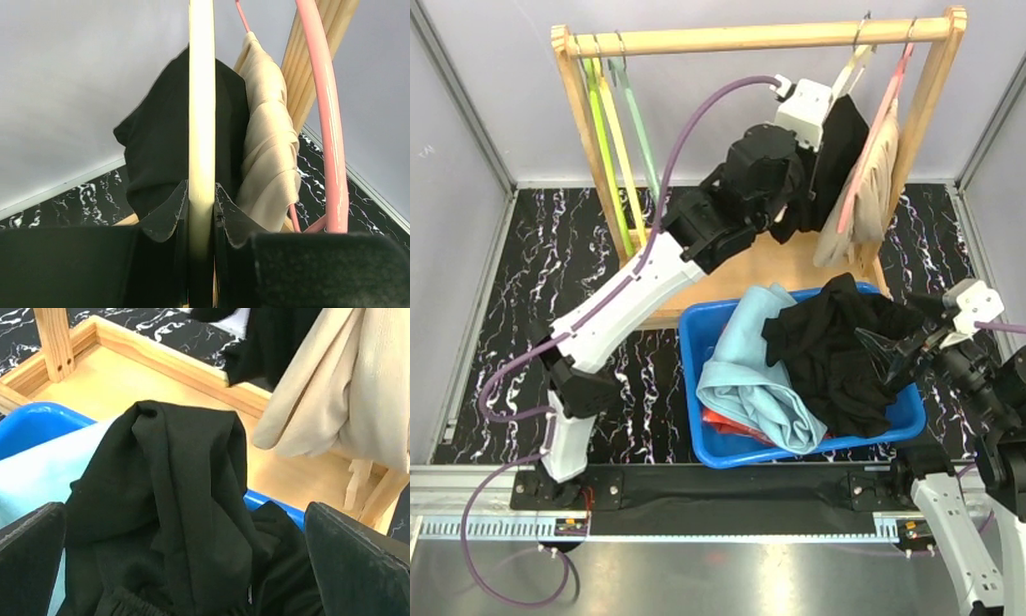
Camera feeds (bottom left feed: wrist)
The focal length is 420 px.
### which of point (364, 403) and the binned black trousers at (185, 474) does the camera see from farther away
point (364, 403)

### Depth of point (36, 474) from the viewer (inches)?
14.6 in

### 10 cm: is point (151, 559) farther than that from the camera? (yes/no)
yes

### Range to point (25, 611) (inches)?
4.3 in

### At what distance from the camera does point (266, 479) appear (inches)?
23.8 in

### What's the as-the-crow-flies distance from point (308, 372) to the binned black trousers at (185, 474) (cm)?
15.1 cm

